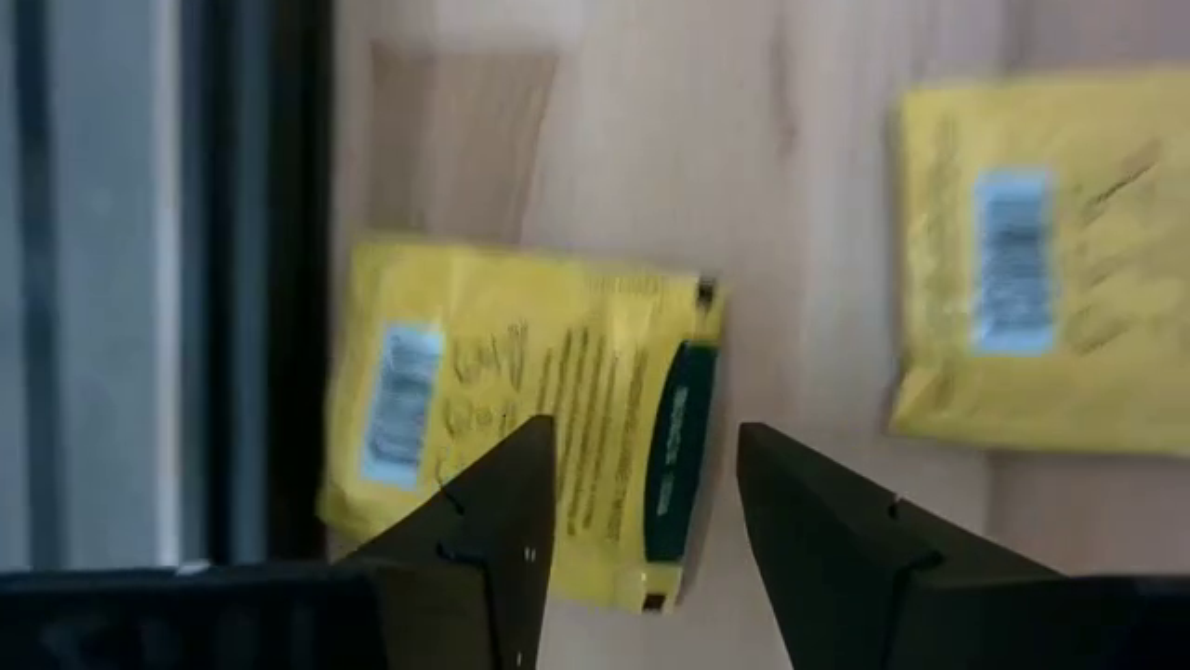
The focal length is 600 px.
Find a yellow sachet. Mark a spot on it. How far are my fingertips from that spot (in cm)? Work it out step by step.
Where the fingertips would meet: at (656, 446), depth ~ 11.0 cm
Yellow sachet: at (1047, 157), depth ~ 9.6 cm
Forward = object depth - fingertip depth = 9.6 - 11.0 = -1.4 cm
Right of the fingertips ~ 6.2 cm
Down from the fingertips ~ -4.8 cm
Distance = sqrt(forward**2 + right**2 + down**2) = sqrt((-1.4)**2 + 6.2**2 + (-4.8)**2) = 8.0 cm
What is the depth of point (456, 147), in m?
0.120
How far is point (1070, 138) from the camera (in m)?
0.095
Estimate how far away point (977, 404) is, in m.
0.104
